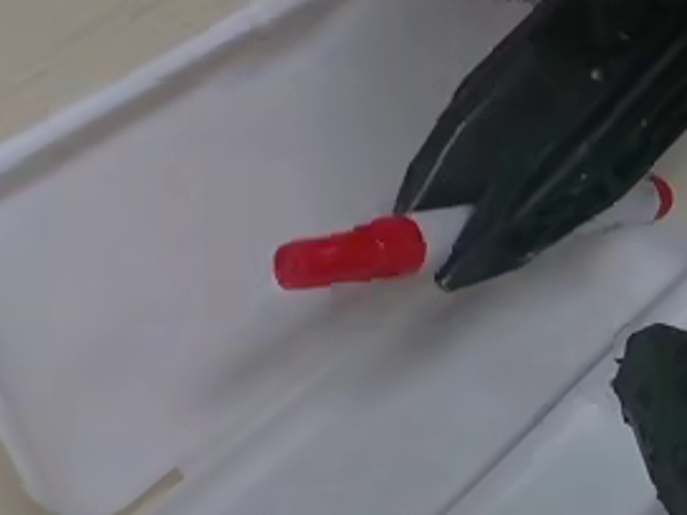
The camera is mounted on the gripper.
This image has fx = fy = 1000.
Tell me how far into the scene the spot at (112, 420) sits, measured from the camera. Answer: 21.8 cm
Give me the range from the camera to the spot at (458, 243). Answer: 21.8 cm
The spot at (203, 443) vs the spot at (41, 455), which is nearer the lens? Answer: The spot at (41, 455)
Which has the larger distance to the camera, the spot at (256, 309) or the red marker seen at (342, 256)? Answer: The spot at (256, 309)
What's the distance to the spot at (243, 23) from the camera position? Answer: 21.0 cm
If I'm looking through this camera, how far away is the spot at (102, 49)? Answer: 35.1 cm
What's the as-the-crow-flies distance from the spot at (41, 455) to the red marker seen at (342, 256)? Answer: 7.6 cm
